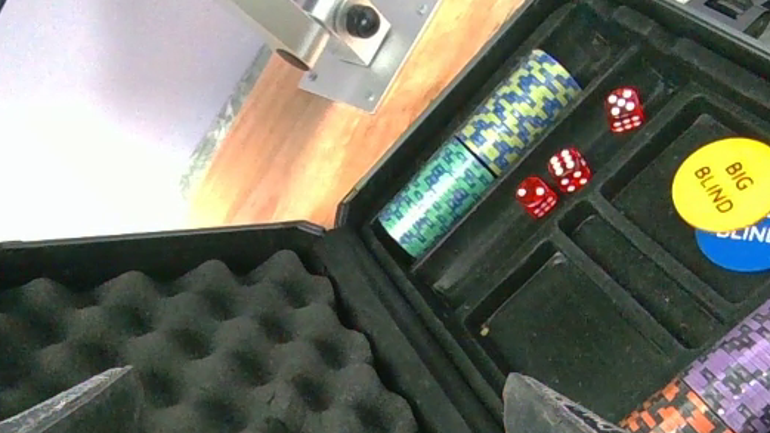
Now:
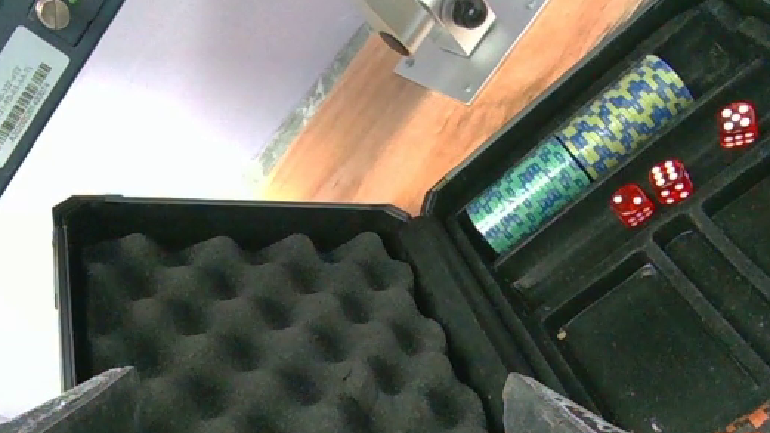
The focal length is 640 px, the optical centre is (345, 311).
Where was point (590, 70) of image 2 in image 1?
[482, 69]
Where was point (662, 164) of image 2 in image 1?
[559, 154]
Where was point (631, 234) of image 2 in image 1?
[538, 225]
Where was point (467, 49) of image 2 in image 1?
[366, 58]
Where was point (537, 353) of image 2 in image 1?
[460, 353]
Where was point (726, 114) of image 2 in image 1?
[612, 100]
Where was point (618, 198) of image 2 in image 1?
[522, 191]
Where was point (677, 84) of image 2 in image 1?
[563, 76]
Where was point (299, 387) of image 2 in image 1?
[223, 417]
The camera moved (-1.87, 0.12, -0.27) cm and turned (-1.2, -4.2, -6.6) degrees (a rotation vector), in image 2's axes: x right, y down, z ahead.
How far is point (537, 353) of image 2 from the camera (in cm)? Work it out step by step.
Match in image 1: (460, 353)
Lens distortion: small
Without the rotation = (460, 353) rotated by (1.2, 4.2, 6.6) degrees = (504, 356)
Disparity in x = 504 - 537 = -33 px
Pixels from centre = 504 - 345 = 159 px
Depth = (focal length × move right - pixels from centre × move ahead) / disparity = (640 × (-1.87) - 159 × (-0.27)) / (-33) = (-1196.8 - (-42.93)) / (-33) = -1153.87 / (-33) = 35.0 cm
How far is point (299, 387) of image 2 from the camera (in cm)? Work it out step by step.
Match in image 1: (223, 417)
Lens distortion: small
Without the rotation = (223, 417) rotated by (1.2, 4.2, 6.6) degrees = (261, 390)
Disparity in x = 261 - 299 = -38 px
Pixels from centre = 261 - 345 = -84 px
Depth = (focal length × move right - pixels from centre × move ahead) / disparity = (640 × (-1.87) - (-84) × (-0.27)) / (-38) = (-1196.8 - 22.68) / (-38) = -1219.48 / (-38) = 32.1 cm
